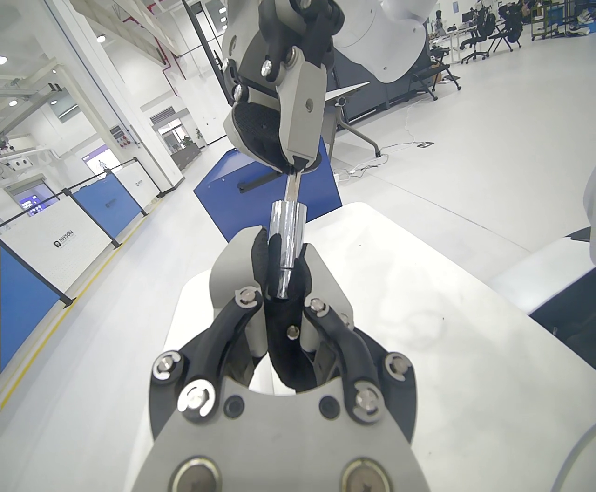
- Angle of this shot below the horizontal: 32 degrees
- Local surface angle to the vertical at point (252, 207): 1 degree
